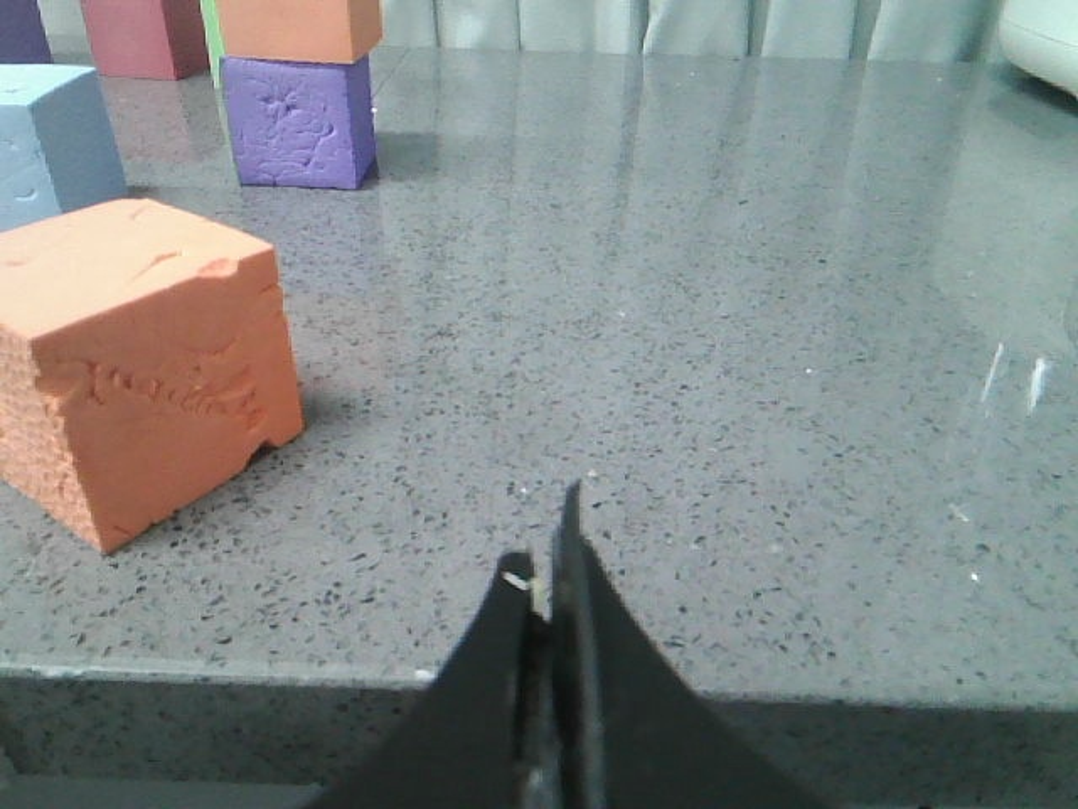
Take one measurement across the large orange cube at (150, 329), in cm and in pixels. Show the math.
Real span ≈ 8.9 cm
Edges: (150, 203), (150, 523)
Span in the image = 523 − 203 = 320 px
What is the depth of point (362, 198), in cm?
40.6
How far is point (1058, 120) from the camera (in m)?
0.56
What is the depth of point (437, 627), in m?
0.19
